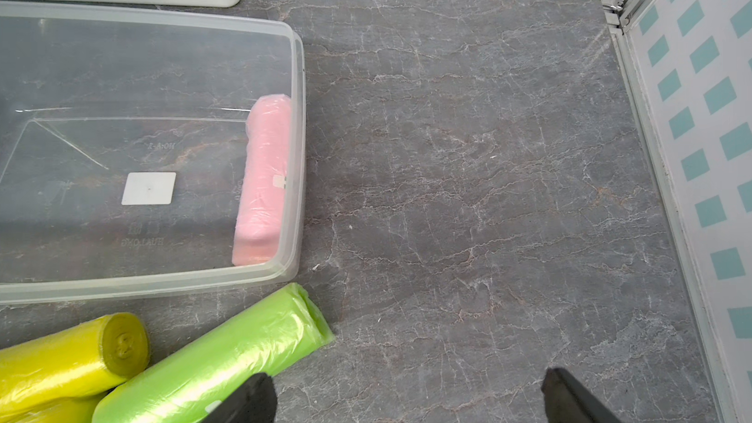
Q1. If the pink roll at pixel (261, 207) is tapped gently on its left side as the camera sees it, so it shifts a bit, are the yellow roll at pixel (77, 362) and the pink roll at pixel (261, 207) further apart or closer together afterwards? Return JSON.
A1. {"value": "further apart"}

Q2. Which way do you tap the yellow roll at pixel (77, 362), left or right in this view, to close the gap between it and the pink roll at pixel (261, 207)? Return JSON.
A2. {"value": "right"}

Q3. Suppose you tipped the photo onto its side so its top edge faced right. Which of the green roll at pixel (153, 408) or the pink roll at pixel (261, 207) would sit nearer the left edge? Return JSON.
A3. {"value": "the green roll"}

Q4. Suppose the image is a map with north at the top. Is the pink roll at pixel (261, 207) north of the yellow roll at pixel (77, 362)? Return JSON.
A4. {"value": "yes"}

